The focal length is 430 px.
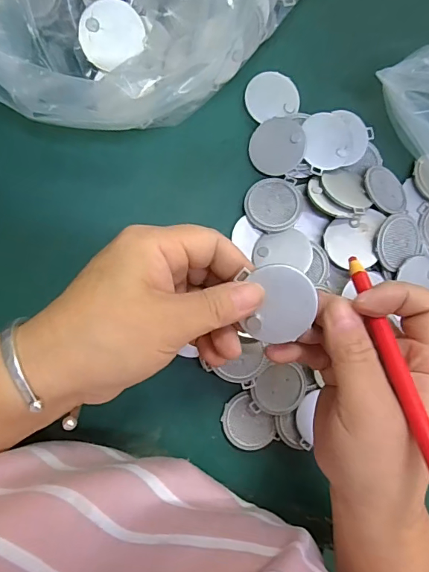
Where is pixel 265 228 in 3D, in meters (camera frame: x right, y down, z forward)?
(0.037, -0.042, 0.313)

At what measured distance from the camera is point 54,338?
17.7 cm

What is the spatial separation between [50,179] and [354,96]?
9.27 inches

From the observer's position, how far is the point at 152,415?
1.003 feet

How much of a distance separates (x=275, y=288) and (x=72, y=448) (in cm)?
14.0

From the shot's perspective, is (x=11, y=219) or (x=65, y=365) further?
(x=11, y=219)

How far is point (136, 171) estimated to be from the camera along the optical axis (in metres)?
0.31

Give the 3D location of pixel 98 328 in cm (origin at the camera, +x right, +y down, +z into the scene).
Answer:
(-4.7, 1.7, 17.6)

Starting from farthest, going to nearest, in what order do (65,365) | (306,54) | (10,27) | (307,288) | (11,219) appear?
1. (306,54)
2. (11,219)
3. (10,27)
4. (307,288)
5. (65,365)

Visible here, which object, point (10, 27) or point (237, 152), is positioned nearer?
point (10, 27)

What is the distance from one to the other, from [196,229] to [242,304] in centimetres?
4.3

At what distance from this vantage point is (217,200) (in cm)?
31.6

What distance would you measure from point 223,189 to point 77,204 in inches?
4.12

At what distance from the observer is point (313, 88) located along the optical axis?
330mm

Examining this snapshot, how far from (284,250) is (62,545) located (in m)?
0.21

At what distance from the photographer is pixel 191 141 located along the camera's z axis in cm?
31.6

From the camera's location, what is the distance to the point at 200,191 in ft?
1.03

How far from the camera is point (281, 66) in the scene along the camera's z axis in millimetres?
325

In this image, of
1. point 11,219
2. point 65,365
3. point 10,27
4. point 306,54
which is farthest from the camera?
point 306,54

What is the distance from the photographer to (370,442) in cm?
19.5

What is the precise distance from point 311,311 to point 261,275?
0.104ft

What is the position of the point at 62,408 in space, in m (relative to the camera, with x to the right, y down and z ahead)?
(-0.070, 0.056, 0.199)

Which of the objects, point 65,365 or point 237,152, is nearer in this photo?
point 65,365
